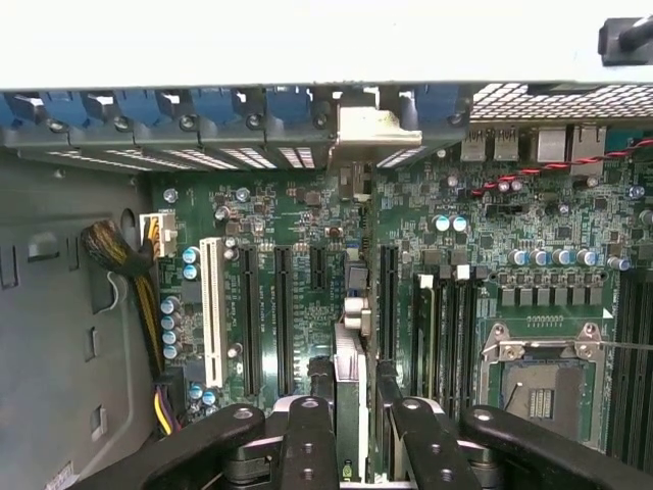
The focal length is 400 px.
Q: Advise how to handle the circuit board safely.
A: Disconnect the power, guard against static, and hold it by its edges without touching the components.
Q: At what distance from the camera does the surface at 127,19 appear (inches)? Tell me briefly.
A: Somewhere near 3.1 inches.
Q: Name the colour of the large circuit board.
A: Green
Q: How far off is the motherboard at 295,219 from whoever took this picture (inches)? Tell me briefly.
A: Close to 9.2 inches.
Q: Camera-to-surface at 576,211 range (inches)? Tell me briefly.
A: It's 9.2 inches away.
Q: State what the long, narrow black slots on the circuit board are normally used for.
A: Plugging in expansion cards or memory modules
